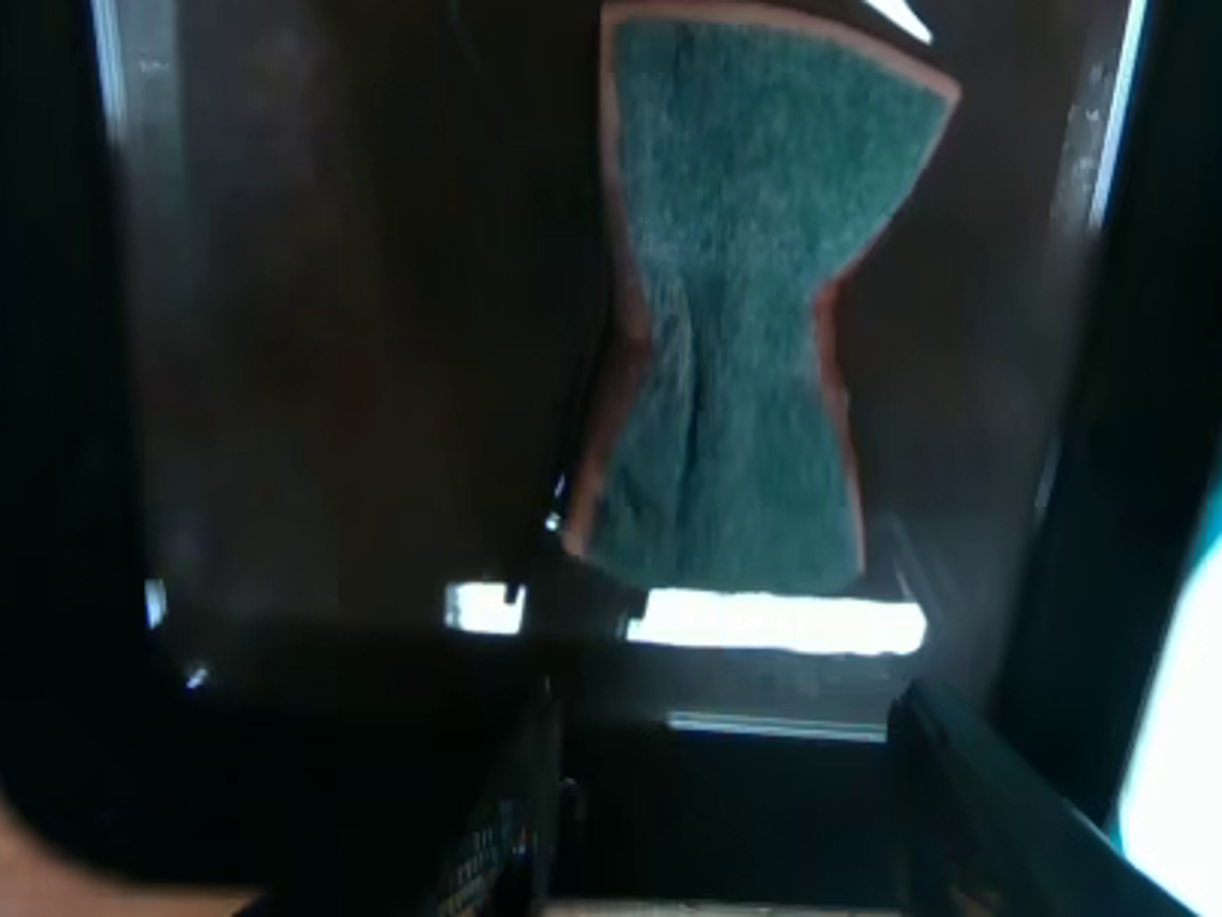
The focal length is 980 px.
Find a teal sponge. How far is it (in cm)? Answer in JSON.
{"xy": [773, 119], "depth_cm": 13.7}
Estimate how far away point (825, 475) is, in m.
0.161
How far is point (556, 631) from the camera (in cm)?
19.6
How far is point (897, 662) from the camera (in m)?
0.202
